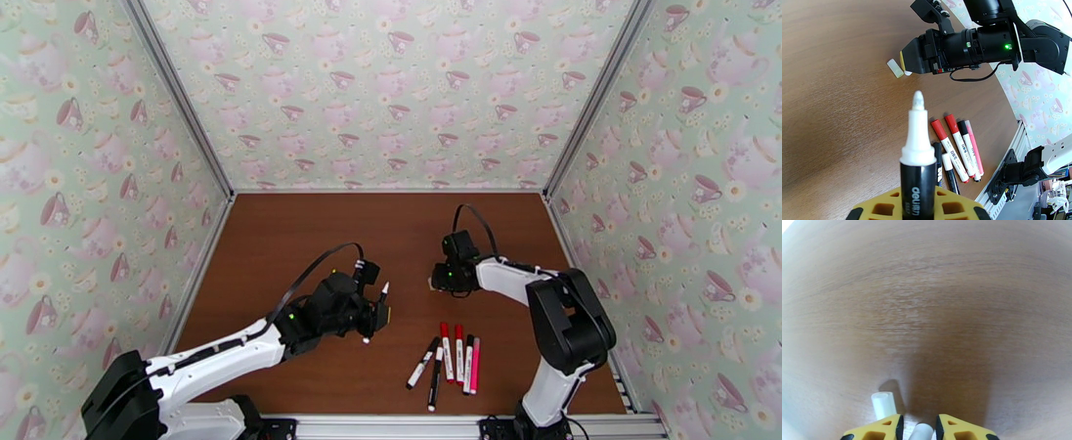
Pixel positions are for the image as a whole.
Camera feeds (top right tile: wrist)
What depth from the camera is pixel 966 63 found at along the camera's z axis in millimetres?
199

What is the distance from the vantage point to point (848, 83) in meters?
0.224

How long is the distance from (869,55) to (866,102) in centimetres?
9.6

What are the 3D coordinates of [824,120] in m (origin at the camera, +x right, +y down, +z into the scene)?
(-0.137, 0.008, 0.189)

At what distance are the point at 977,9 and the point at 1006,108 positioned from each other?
1.429 ft

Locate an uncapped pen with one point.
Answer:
[918, 159]

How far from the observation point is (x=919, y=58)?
0.219 m

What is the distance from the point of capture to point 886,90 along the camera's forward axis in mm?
258

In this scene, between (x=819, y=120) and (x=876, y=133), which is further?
(x=876, y=133)

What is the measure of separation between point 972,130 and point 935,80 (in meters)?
0.145

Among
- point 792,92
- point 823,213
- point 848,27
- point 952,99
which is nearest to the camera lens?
point 823,213

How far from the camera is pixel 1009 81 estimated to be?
55.2 centimetres

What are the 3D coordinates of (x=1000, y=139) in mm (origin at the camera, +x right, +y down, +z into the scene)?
(238, 74, 404)

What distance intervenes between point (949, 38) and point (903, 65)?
3.42 inches

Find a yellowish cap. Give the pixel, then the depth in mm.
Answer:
(895,68), 269 mm

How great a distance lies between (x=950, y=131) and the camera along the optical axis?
30.5 centimetres

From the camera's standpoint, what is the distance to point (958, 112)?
33.7cm

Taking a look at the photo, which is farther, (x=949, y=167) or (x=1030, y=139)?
(x=1030, y=139)

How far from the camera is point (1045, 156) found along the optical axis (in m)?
0.252
